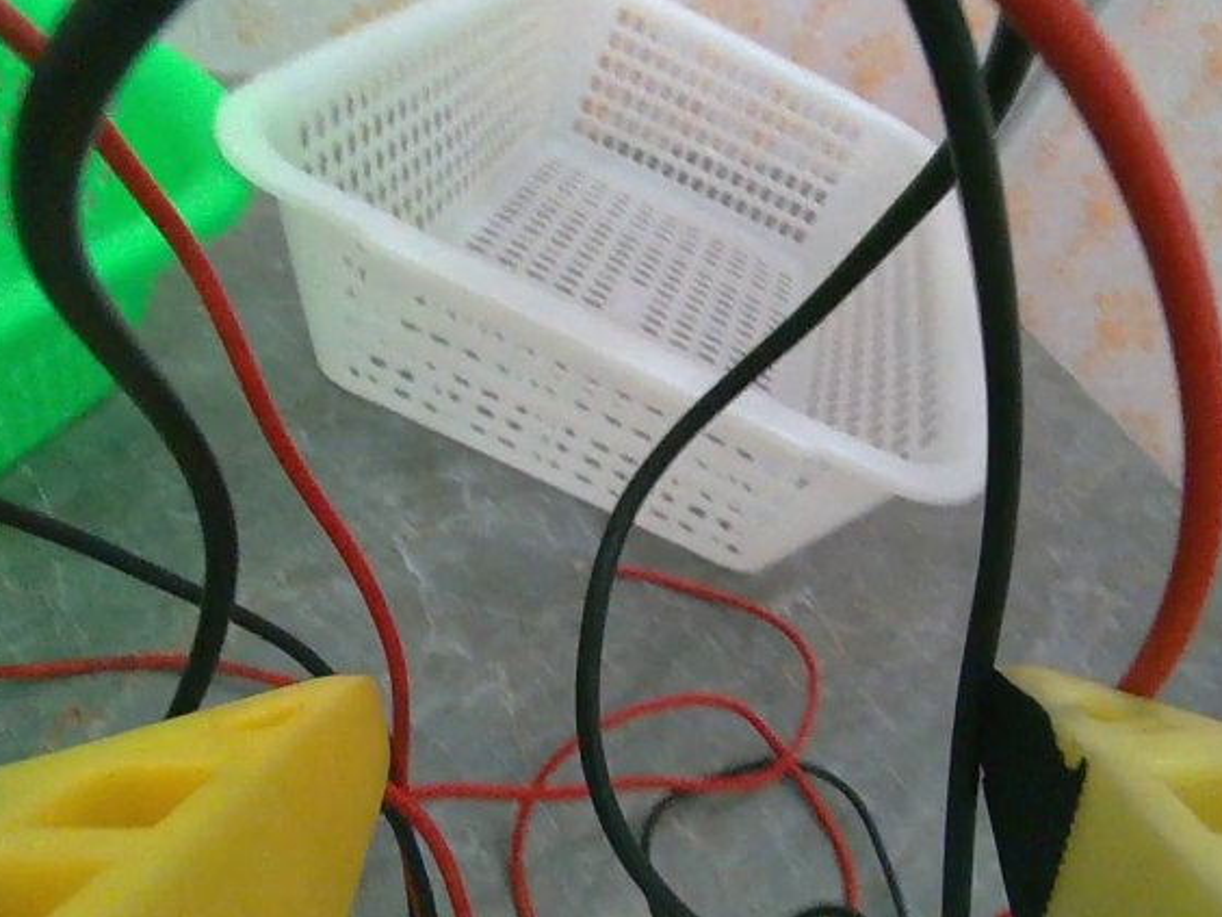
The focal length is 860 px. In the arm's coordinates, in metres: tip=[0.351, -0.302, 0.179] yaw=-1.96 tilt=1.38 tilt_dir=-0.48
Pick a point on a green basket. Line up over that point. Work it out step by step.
Green basket: pixel (44, 378)
Where the gripper would land: (678, 716)
Gap right in the image ≈ -0.136 m
Gap up in the image ≈ 0.128 m
Image right, in the arm's axes = (cos(yaw), sin(yaw)) = (cos(-1.96), sin(-1.96)) = (-0.379, -0.925)
Image up, in the arm's axes = (-sin(yaw), cos(yaw)) = (0.925, -0.379)
Move = gap right * image right + gap up * image up = -0.136 * (-0.379, -0.925) + 0.128 * (0.925, -0.379) = (0.170, 0.077) m
Target = tip + move = (0.351, -0.302) + (0.170, 0.077) = (0.521, -0.225) m
Length of the move = sqrt(0.170^2 + 0.077^2) = 0.187 m
Already lined up (within 0.02 m)? 0.187 >= 0.02, so no
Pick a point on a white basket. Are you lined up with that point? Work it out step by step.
White basket: pixel (555, 191)
Where the gripper would land: (678, 716)
Gap right in the image ≈ -0.014 m
Gap up in the image ≈ 0.411 m
Image right, in the arm's axes = (cos(yaw), sin(yaw)) = (cos(-1.96), sin(-1.96)) = (-0.379, -0.925)
Image up, in the arm's axes = (-sin(yaw), cos(yaw)) = (0.925, -0.379)
Move = gap right * image right + gap up * image up = -0.014 * (-0.379, -0.925) + 0.411 * (0.925, -0.379) = (0.385, -0.143) m
Target = tip + move = (0.351, -0.302) + (0.385, -0.143) = (0.736, -0.445) m
Length of the move = sqrt(0.385^2 + (-0.143)^2) = 0.411 m
Lined up (within 0.02 m)? 0.411 >= 0.02, so no
